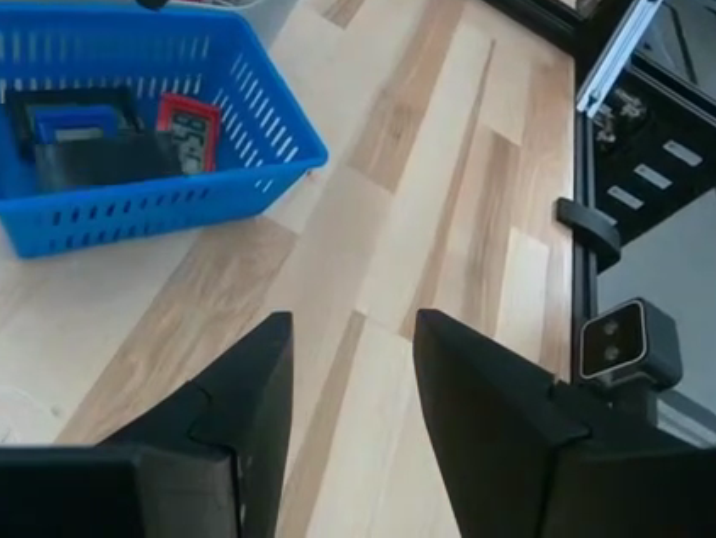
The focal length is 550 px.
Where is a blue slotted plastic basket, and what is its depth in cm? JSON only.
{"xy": [22, 46], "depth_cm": 26.0}
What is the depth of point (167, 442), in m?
0.058
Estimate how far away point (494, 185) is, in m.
0.417
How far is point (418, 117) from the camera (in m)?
0.429
